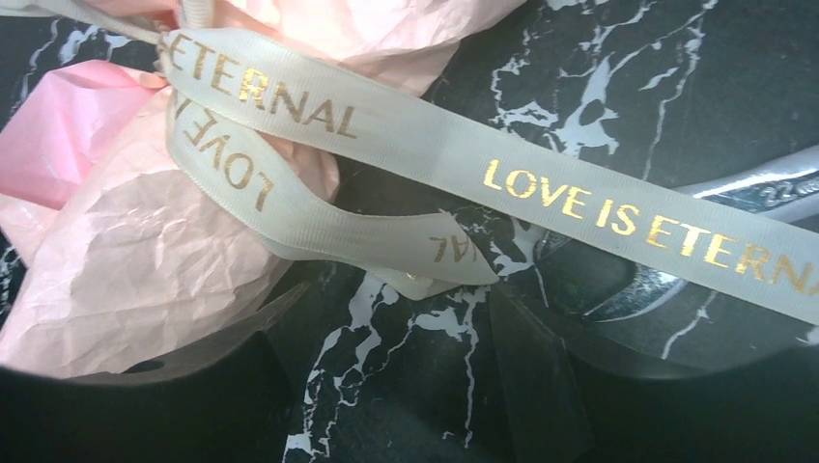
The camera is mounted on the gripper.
- the spanner near (772,192) lateral side relative to the gripper: Right.
- the spanner near (772,192) forward separation from fingertips along the gripper's pointing direction: 0.008 m.
